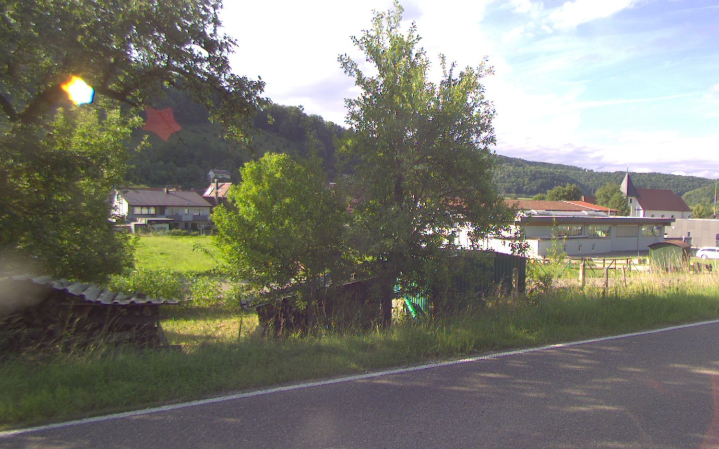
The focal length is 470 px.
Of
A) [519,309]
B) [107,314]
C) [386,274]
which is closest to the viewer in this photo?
[107,314]

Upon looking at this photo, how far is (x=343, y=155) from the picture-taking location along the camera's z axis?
28.9ft

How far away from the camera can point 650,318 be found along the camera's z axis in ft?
25.5

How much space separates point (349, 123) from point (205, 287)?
30.9ft

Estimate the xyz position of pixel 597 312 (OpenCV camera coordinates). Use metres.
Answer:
(3.91, 1.39, 7.56)

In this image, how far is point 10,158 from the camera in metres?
6.74

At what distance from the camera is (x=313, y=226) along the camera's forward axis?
830 centimetres

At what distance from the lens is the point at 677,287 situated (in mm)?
9780

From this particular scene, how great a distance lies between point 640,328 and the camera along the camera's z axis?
7.15 metres

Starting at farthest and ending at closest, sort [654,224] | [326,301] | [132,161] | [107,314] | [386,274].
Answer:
[654,224] > [132,161] > [326,301] > [386,274] > [107,314]

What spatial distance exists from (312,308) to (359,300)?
7.13 ft

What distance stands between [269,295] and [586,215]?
64040 millimetres

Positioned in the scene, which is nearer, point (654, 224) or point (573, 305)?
point (573, 305)

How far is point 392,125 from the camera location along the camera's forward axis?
7.32 meters

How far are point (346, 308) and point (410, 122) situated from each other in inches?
131

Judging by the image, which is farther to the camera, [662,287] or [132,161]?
[132,161]

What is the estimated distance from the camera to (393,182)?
8.37m

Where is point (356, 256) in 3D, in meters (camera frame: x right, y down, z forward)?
(-0.04, 0.56, 8.59)

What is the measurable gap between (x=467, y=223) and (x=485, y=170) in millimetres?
1171

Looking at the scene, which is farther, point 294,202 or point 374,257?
point 374,257

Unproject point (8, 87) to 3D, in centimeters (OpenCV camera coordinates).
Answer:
(-575, -216, 807)

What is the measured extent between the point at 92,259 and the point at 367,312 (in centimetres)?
512

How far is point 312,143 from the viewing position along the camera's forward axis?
7408mm
